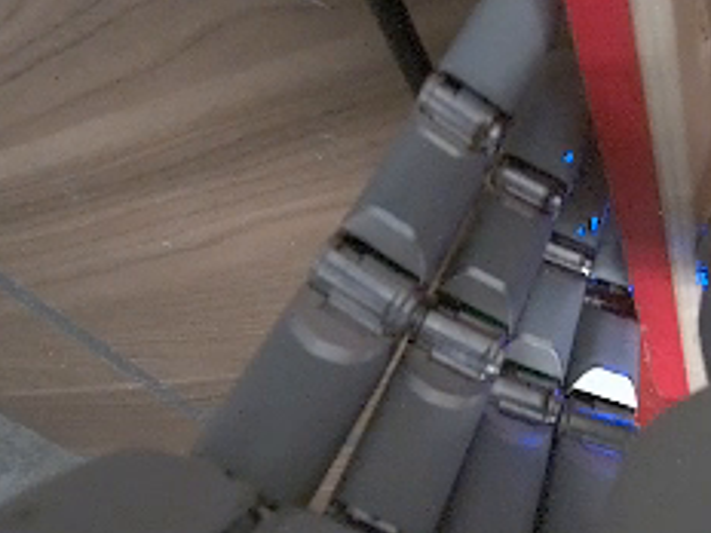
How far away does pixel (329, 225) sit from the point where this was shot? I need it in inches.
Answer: The depth is 12.7in.
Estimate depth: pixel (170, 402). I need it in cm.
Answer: Close to 54.8cm.
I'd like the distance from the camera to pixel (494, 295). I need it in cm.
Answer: Roughly 11.3cm.
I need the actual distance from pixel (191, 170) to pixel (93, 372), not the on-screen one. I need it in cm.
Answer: Estimated: 26.4cm.
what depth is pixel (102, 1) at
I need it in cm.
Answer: 27.2cm from the camera.
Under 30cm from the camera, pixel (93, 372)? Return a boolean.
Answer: False
